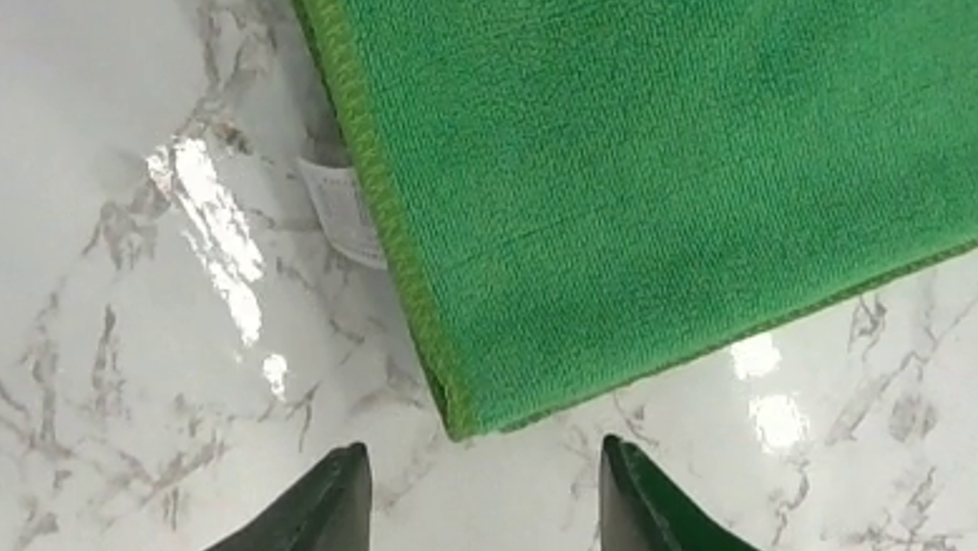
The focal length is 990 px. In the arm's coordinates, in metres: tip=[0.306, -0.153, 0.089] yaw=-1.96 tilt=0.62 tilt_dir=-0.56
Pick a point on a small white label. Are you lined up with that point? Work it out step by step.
Small white label: pixel (340, 215)
Spot straight below the gripper: (451, 364)
Offset right in the picture ≈ -0.021 m
Offset up in the picture ≈ 0.028 m
Picture right, in the arm's axes = (cos(yaw), sin(yaw)) = (cos(-1.96), sin(-1.96)) = (-0.379, -0.925)
Picture up, in the arm's axes = (-sin(yaw), cos(yaw)) = (0.925, -0.379)
Move = offset right × picture right + offset up × picture up = -0.021 × (-0.379, -0.925) + 0.028 × (0.925, -0.379) = (0.034, 0.009) m
Goal = tip + move = (0.306, -0.153) + (0.034, 0.009) = (0.340, -0.144) m
Length of the move = √(0.034² + 0.009²) = 0.035 m
Lined up (within 0.02 m)? 0.035 ≥ 0.02, so no
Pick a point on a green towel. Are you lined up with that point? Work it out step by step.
Green towel: pixel (705, 31)
Spot straight below the gripper: (451, 364)
Offset right in the picture ≈ 0.051 m
Offset up in the picture ≈ 0.065 m
Picture right, in the arm's axes = (cos(yaw), sin(yaw)) = (cos(-1.96), sin(-1.96)) = (-0.379, -0.925)
Picture up, in the arm's axes = (-sin(yaw), cos(yaw)) = (0.925, -0.379)
Move = offset right × picture right + offset up × picture up = 0.051 × (-0.379, -0.925) + 0.065 × (0.925, -0.379) = (0.041, -0.072) m
Goal = tip + move = (0.306, -0.153) + (0.041, -0.072) = (0.347, -0.225) m
Length of the move = √(0.041² + (-0.072)²) = 0.083 m
Lined up (within 0.02 m)? 0.083 ≥ 0.02, so no
